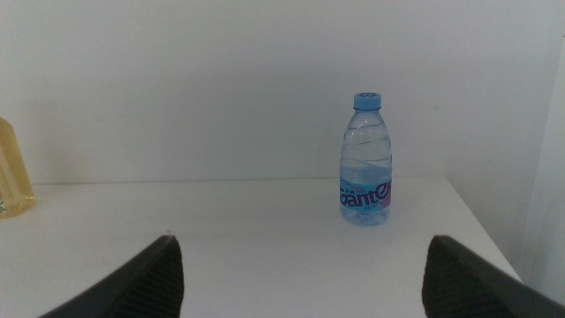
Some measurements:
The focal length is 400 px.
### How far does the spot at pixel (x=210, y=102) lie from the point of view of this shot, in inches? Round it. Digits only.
24

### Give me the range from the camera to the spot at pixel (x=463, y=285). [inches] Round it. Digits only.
4

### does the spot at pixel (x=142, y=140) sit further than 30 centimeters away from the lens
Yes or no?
Yes

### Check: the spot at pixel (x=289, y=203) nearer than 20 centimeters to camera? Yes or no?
No

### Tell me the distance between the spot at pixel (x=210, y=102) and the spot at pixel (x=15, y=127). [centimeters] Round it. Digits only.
33

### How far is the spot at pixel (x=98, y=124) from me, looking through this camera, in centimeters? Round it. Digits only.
64

